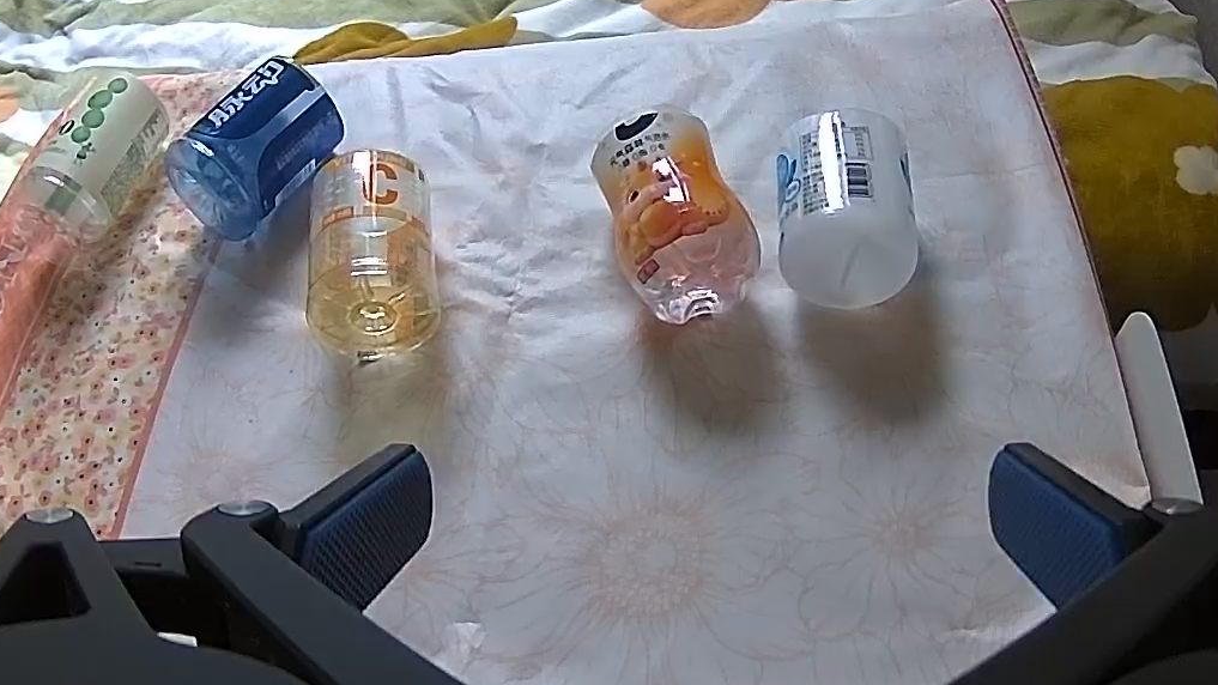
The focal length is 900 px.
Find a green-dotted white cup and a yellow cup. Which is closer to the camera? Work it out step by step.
Green-dotted white cup: pixel (96, 152), depth ≈ 41.2 cm
Yellow cup: pixel (369, 250), depth ≈ 35.9 cm
Depths: 35.9 < 41.2
Answer: yellow cup
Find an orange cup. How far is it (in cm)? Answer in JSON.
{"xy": [677, 212], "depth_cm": 36.3}
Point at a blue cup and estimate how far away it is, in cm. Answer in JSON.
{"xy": [258, 146], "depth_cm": 41.0}
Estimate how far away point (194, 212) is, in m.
0.429
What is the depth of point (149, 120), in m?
0.448
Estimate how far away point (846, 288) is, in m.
0.386
